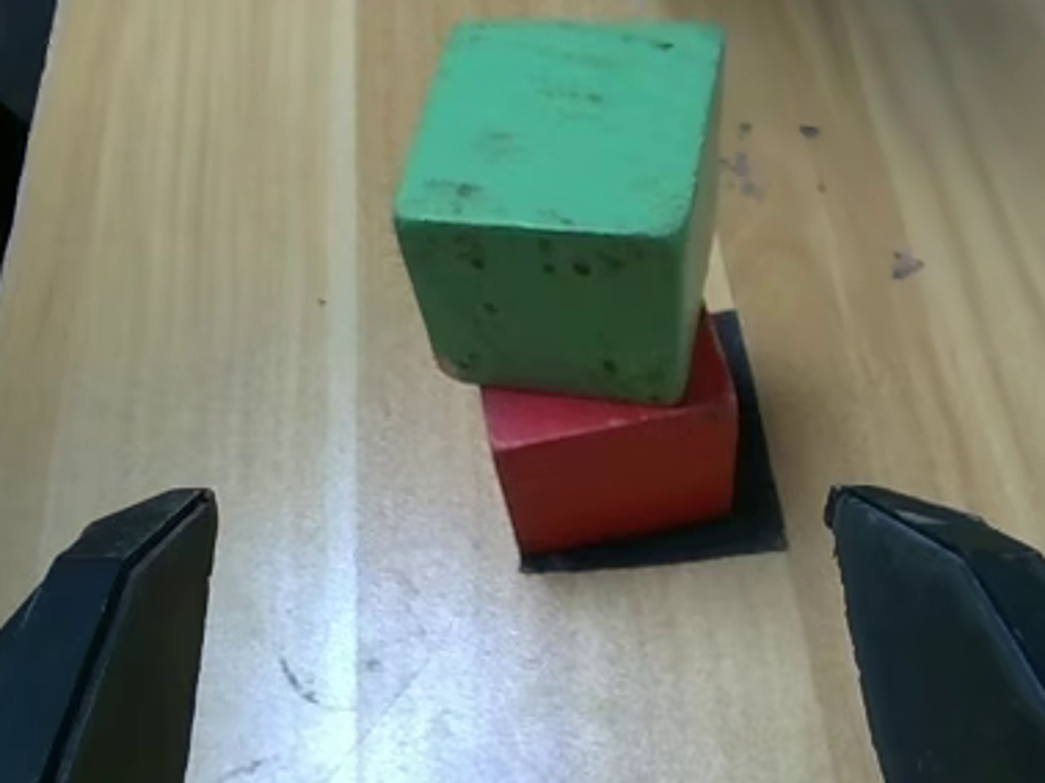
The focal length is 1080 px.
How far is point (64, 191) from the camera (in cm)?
27.6
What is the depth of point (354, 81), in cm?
27.3
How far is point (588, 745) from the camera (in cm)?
17.8
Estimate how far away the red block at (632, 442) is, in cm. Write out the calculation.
Actual size ≈ 3.8 cm
Endpoints: (502, 486), (737, 407)
Apparent size = sqrt((737 - 502)^2 + (486 - 407)^2) = 248 px
Depth = focal length * actual size / apparent size = 1080 * 3.8 / 248 = 16.5 cm
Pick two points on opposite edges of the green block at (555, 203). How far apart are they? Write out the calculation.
Actual size ≈ 5.1 cm
Endpoints: (544, 387), (566, 24)
Apparent size = sqrt((566 - 544)^2 + (387 - 24)^2) = 364 px
